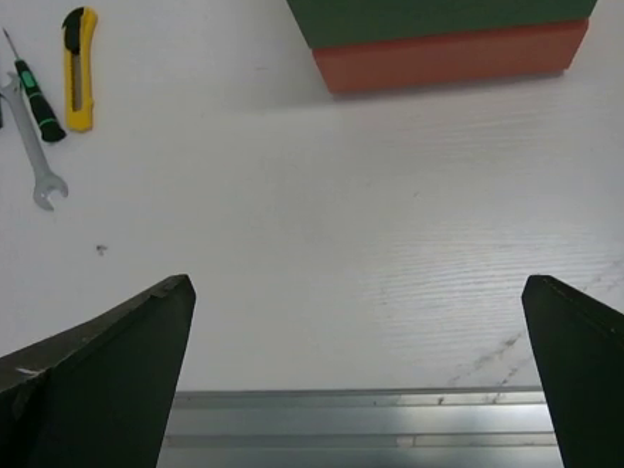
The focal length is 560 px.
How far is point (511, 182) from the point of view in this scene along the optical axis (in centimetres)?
42.4

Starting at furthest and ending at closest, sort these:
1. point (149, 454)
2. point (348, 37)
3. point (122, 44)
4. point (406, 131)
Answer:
point (122, 44)
point (406, 131)
point (348, 37)
point (149, 454)

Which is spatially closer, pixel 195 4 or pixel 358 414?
pixel 358 414

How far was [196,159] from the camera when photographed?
1.603ft

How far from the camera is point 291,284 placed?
17.61 inches

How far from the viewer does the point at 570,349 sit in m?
0.114

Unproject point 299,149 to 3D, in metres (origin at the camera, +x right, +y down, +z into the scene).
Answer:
(-0.009, -0.071, 0.469)

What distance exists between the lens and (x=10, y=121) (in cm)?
53.8

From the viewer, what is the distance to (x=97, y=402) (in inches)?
4.03

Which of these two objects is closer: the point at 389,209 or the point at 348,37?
the point at 348,37

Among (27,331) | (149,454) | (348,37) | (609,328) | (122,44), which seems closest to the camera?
(609,328)

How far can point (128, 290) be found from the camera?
477 mm

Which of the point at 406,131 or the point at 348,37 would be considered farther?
the point at 406,131

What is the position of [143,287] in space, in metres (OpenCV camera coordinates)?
(-0.137, 0.043, 0.475)

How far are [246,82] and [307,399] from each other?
27.1 cm

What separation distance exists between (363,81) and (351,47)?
0.057m

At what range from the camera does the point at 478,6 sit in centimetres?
34.3

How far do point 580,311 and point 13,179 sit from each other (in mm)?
530

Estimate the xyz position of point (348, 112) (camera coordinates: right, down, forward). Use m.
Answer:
(0.031, -0.103, 0.467)

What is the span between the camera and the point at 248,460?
42.8 cm

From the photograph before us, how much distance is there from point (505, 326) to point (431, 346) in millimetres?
56

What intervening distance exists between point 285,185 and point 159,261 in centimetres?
12.2

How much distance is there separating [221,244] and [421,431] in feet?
0.697
